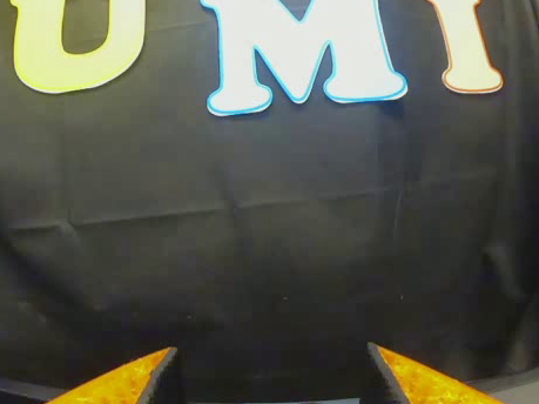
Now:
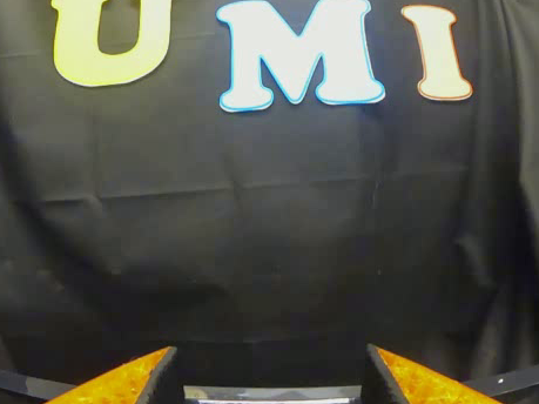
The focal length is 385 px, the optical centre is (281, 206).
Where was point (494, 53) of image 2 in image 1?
[522, 40]
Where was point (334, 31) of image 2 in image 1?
[341, 14]
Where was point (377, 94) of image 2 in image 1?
[397, 88]
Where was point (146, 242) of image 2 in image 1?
[130, 273]
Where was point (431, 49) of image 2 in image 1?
[455, 34]
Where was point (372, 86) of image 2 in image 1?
[391, 78]
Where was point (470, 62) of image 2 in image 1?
[498, 50]
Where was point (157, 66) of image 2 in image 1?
[132, 64]
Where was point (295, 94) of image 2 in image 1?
[298, 91]
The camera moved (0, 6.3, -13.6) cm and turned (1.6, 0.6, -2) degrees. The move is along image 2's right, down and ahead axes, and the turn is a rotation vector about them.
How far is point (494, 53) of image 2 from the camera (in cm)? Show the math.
In image 1: (522, 40)
Lens distortion: too large to triangulate
Estimated depth ≈ 83.3 cm
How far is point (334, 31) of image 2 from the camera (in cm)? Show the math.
In image 1: (341, 14)
Lens distortion: too large to triangulate
Estimated depth ≈ 79.4 cm
